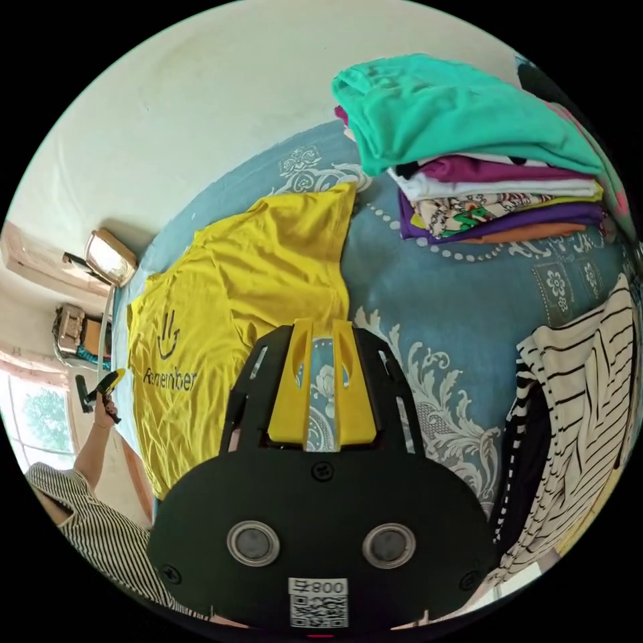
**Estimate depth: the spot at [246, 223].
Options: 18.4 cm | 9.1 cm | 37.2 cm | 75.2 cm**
37.2 cm

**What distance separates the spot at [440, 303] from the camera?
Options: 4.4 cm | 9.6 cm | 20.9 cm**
20.9 cm

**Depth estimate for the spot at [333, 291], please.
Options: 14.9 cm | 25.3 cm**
25.3 cm

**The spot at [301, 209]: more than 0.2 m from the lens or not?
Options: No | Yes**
Yes

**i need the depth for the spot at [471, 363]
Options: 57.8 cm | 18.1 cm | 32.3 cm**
18.1 cm

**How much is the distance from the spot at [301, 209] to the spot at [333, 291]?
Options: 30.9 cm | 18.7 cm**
18.7 cm

